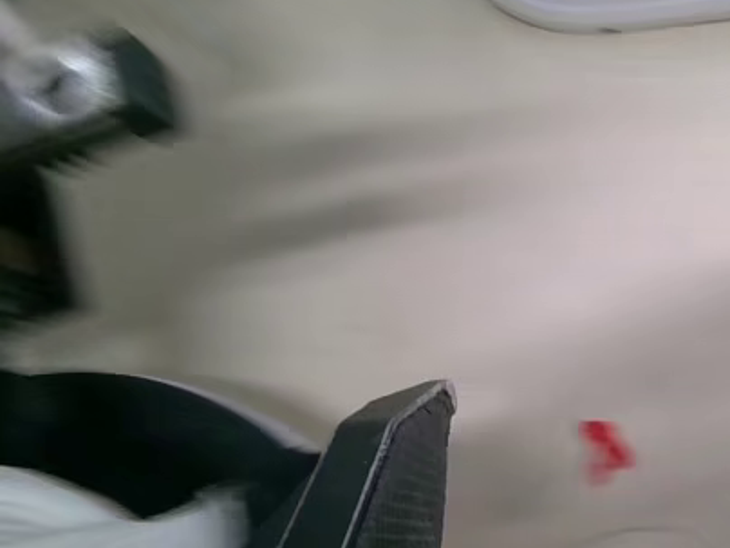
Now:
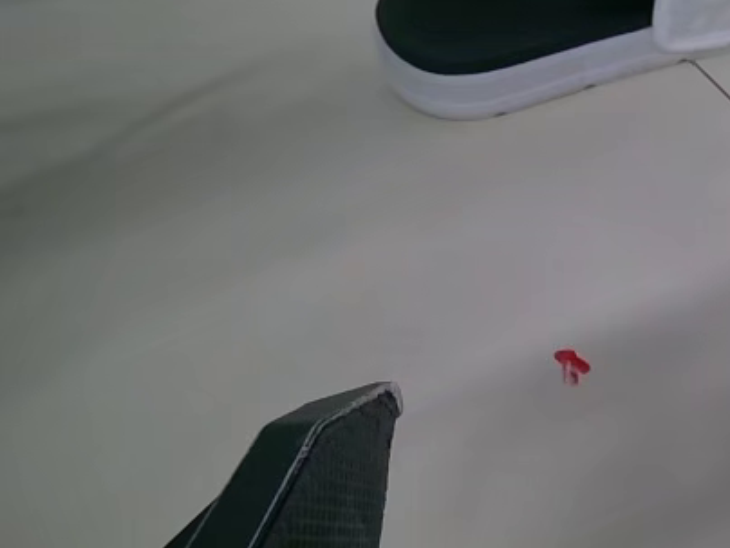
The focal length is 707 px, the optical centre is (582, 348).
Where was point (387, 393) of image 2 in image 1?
on the gripper
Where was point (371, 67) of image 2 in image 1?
out of view
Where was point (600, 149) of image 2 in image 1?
out of view
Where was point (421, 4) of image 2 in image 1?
out of view
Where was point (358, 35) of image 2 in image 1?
out of view
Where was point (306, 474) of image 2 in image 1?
on the gripper
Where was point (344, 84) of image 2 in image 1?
out of view
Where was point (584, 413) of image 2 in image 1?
out of view
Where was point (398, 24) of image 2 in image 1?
out of view
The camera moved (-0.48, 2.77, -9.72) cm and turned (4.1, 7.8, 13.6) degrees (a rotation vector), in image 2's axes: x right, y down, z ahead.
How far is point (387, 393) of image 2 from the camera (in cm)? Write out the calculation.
Match in image 1: it moves with the camera, so can't triangulate
Depth by eye ≈ 10.0 cm
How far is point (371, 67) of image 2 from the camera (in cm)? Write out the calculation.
Match in image 1: out of view, so can't triangulate
Depth by eye ≈ 30.9 cm
